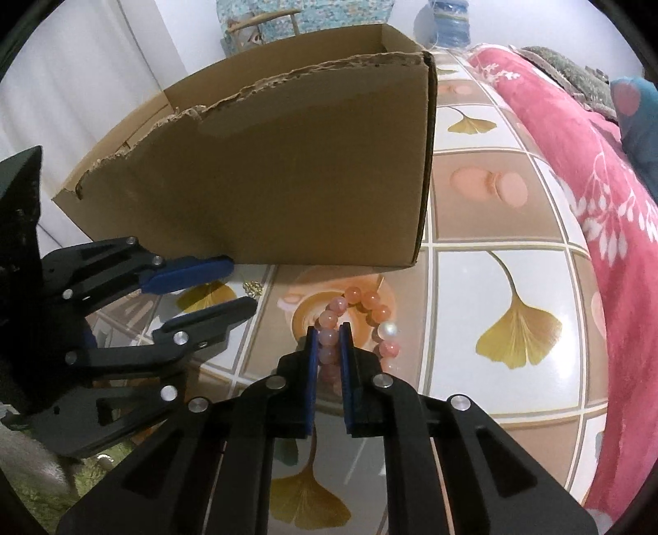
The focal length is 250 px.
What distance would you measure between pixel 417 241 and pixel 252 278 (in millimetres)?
102

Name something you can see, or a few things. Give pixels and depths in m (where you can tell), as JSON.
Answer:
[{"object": "wooden chair", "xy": [263, 20]}, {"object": "cardboard box", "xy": [287, 164], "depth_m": 0.088}, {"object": "water bottle", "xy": [448, 20]}, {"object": "pink bead bracelet", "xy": [372, 306]}, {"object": "pink flowered blanket", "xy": [575, 164]}, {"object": "tiled table", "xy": [514, 284], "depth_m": 0.110}]

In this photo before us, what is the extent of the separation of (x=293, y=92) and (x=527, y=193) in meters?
0.17

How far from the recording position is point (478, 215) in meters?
0.14

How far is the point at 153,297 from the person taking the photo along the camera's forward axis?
0.560ft

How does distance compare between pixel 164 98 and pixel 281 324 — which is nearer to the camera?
pixel 281 324

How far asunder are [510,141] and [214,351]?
282 mm

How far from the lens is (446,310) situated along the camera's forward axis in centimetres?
12.0

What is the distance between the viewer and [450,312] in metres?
0.12

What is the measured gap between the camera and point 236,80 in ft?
0.73

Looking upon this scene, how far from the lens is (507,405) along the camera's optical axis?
0.08m

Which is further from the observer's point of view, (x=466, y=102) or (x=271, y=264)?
(x=466, y=102)

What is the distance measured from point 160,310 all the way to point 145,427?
11.7 centimetres

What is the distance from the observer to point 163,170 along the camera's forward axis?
0.301ft

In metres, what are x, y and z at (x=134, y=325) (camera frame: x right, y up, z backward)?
(-0.155, -0.043, -0.160)

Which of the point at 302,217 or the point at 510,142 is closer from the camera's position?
the point at 302,217

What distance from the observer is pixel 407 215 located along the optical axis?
104mm

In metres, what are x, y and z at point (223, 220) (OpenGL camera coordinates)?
(-0.053, 0.027, -0.123)
